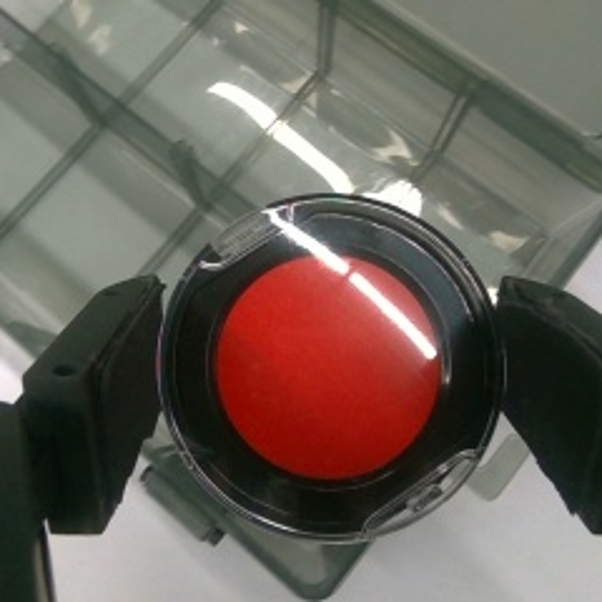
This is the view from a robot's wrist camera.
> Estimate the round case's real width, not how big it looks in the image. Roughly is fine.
It measures about 5cm.
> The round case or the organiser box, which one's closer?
The round case, it seems.
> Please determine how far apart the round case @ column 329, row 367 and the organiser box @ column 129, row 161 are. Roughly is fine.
Looks like 13cm.
